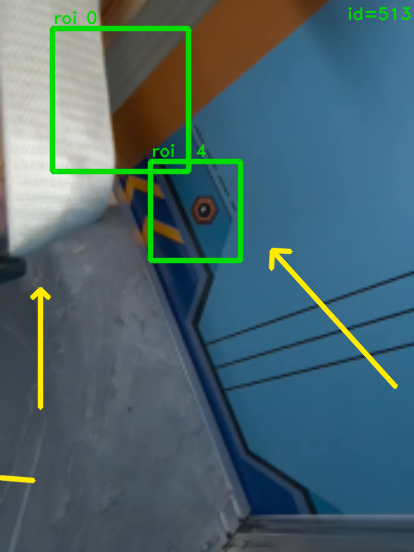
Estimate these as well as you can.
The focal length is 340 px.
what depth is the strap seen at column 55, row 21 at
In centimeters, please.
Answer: 11.6 cm
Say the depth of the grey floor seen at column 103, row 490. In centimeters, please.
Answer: 35.8 cm
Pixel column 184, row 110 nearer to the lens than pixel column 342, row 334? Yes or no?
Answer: no
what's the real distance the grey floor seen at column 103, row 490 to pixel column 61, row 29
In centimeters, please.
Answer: 39.6 cm
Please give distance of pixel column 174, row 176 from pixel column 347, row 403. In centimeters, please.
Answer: 39.5 cm
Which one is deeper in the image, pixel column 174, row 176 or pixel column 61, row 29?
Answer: pixel column 174, row 176
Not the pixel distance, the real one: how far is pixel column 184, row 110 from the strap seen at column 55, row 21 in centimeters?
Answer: 42.3 cm
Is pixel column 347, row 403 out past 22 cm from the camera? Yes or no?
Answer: yes
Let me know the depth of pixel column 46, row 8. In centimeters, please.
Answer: 11.5 cm
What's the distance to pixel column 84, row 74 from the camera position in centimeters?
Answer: 11.7 cm
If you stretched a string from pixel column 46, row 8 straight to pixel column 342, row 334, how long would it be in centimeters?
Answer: 41.0 cm
